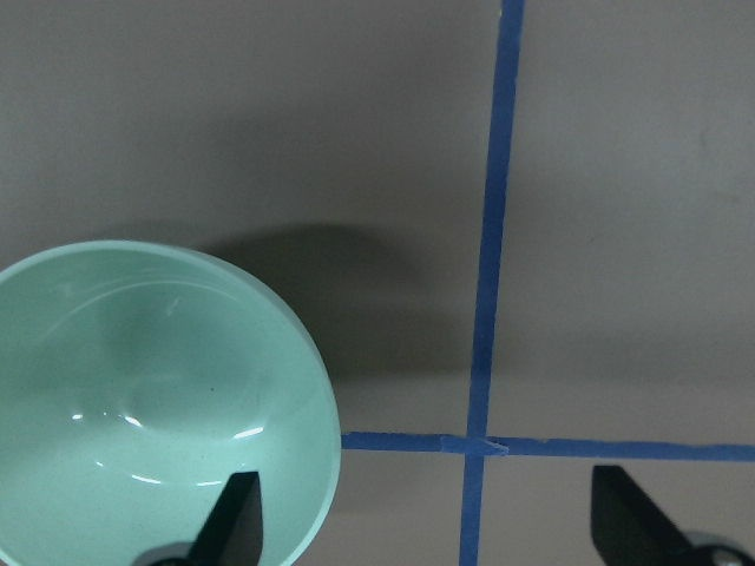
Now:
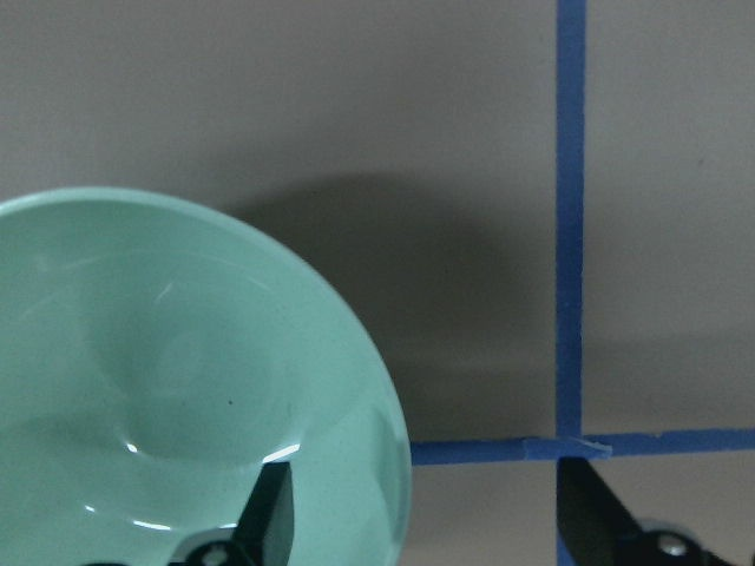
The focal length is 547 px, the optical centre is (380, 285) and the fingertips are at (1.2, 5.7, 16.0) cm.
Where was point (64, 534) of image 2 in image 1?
[77, 482]
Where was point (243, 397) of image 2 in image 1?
[223, 386]
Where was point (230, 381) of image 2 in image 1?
[213, 374]
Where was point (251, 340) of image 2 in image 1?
[234, 343]
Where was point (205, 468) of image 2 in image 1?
[188, 439]
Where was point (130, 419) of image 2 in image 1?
[131, 399]
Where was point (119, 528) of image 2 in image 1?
[120, 480]
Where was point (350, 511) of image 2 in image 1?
[297, 479]
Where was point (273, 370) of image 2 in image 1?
[248, 368]
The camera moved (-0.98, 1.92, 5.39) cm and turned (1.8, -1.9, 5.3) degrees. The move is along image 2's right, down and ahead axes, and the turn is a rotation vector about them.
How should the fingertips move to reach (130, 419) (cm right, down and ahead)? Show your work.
In image 1: (131, 399)
Lens distortion: small
With the camera's turn undone = (131, 399) rotated by (-1.8, 1.9, -5.3) degrees = (163, 437)
Parallax in x = 163 - 130 = 33 px
Pixels from centre = 163 - 380 = -217 px
Depth = (focal length · move right - pixels from centre · move ahead) / parallax = (547 · (-0.98) - (-217) · 5.39) / 33 = (-536.06 - (-1169.63)) / 33 = 633.57 / 33 = 19.2 cm
Right of the camera = (x - centre x) · depth / focal length = (130 - 380) · 19.2 / 547 = -8.8 cm
Down from the camera = (y - centre y) · depth / focal length = (419 - 285) · 19.2 / 547 = 4.7 cm
From the fingertips = (right, down, depth) - fingertips = (-8.8, 4.7, 19.2) - (1.2, 5.7, 16.0) = (-10.0, -1.0, 3.2) cm
If I closed now, would that point be between the fingertips? no
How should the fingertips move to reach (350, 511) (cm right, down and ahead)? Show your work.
In image 1: (297, 479)
Lens distortion: small, but there's too little parallax to triangulate reliably
Depth by eye ≈ 17.9 cm
Right of the camera = (x - centre x) · depth / focal length = (350 - 380) · 17.9 / 547 = -1.0 cm
Down from the camera = (y - centre y) · depth / focal length = (511 - 285) · 17.9 / 547 = 7.4 cm
From the fingertips = (right, down, depth) - fingertips = (-1.0, 7.4, 17.9) - (1.2, 5.7, 16.0) = (-2.2, 1.7, 1.9) cm
If I closed now, would that point be between the fingertips? no
